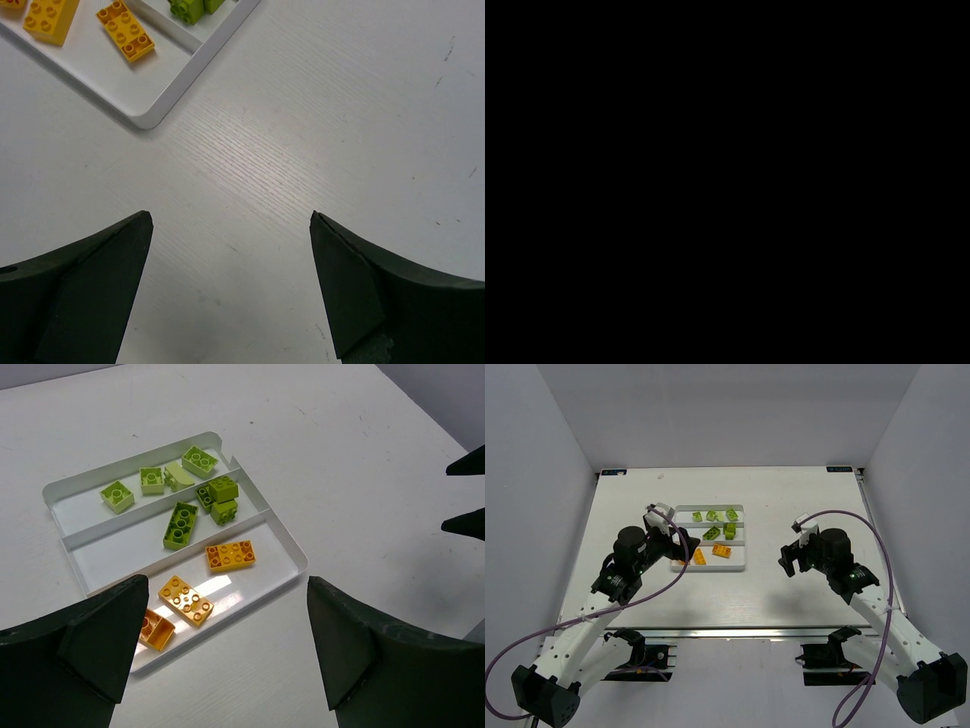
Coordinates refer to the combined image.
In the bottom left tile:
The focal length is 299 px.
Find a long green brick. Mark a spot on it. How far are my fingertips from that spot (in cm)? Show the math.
Where the fingertips would meet: at (226, 582), depth ≈ 14.9 cm
Long green brick: at (180, 526), depth ≈ 41.7 cm
Forward = object depth - fingertip depth = 41.7 - 14.9 = 26.8 cm
Right of the fingertips ≈ -7.3 cm
Down from the fingertips ≈ -4.9 cm
Straight-line distance = sqrt(forward^2 + right^2 + down^2) = sqrt(26.8^2 + (-7.3)^2 + (-4.9)^2) = 28.2 cm
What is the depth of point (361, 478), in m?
0.528
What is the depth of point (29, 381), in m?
0.500
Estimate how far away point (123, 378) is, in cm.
53.4
